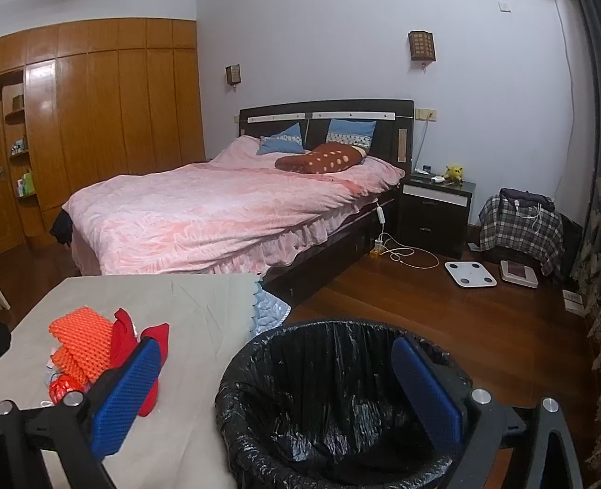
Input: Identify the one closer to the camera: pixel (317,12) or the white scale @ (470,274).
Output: The white scale @ (470,274) is nearer.
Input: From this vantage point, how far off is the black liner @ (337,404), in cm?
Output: It's roughly 44.0 centimetres from the lens.
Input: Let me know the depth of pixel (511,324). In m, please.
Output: Its depth is about 1.118 metres.
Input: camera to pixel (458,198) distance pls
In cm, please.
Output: The depth is 162.0 centimetres.
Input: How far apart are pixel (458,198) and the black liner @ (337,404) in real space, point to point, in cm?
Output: Looks like 161.7 centimetres.
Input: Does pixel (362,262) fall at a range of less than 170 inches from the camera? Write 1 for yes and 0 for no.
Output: 1
